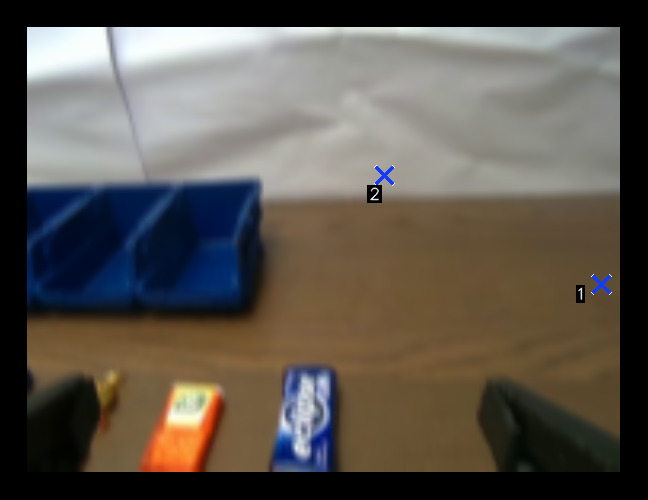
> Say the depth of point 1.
0.420 m
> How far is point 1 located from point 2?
0.281 m
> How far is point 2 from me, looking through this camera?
0.578 m
